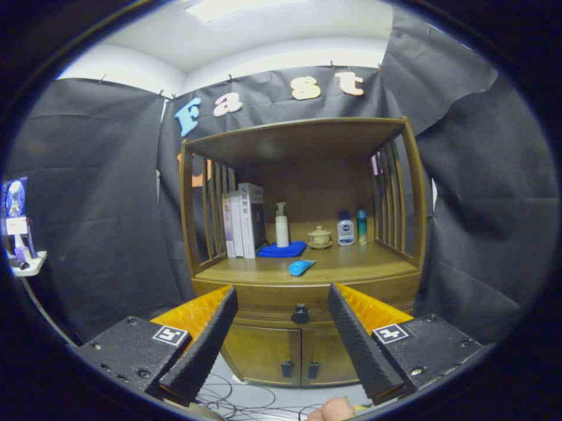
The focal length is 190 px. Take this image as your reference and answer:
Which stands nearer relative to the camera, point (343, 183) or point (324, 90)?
point (343, 183)

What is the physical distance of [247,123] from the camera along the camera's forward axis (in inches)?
41.52

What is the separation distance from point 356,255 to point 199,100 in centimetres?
154.8

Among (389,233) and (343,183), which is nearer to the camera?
(389,233)

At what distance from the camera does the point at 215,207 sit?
0.588 m

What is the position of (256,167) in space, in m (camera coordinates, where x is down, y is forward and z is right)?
(-0.195, 0.722, -0.098)

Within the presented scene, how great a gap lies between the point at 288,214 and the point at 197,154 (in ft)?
1.308

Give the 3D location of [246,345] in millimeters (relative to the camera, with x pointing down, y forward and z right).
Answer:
(408, 363, -94)

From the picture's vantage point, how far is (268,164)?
0.703 meters

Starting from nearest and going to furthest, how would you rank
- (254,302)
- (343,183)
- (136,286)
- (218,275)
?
(254,302)
(218,275)
(343,183)
(136,286)

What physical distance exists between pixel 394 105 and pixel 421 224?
100.5 cm

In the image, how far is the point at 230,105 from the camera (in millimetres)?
1078

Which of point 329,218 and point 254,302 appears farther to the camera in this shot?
point 329,218

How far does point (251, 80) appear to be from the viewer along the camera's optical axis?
3.466 feet

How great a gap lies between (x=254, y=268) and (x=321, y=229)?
0.934ft

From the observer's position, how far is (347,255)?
510mm

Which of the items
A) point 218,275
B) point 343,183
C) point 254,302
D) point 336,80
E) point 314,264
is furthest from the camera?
point 336,80

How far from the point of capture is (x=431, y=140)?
66.1 centimetres

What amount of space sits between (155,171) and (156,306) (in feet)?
3.576

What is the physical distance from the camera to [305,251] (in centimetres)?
59.7

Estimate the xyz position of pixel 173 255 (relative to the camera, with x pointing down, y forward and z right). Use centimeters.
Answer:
(34.3, 109.1, -72.8)

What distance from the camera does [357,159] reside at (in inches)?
25.40

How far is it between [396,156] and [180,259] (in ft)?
4.303
